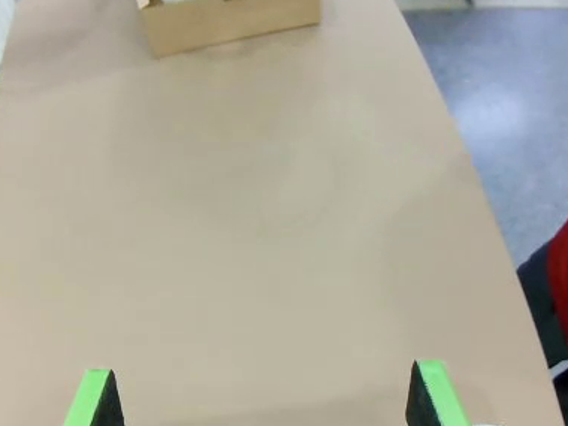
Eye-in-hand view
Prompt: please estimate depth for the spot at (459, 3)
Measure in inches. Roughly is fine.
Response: Its depth is about 86 inches.

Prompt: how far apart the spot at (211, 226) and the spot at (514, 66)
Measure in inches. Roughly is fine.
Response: I'd say 72 inches.

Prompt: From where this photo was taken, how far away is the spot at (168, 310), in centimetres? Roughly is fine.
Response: Approximately 52 centimetres.

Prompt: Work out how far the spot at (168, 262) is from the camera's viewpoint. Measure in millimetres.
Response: The spot at (168, 262) sits about 550 millimetres away.

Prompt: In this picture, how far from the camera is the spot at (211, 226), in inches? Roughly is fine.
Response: That's 22 inches.

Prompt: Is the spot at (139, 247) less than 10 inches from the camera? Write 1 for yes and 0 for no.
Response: 0

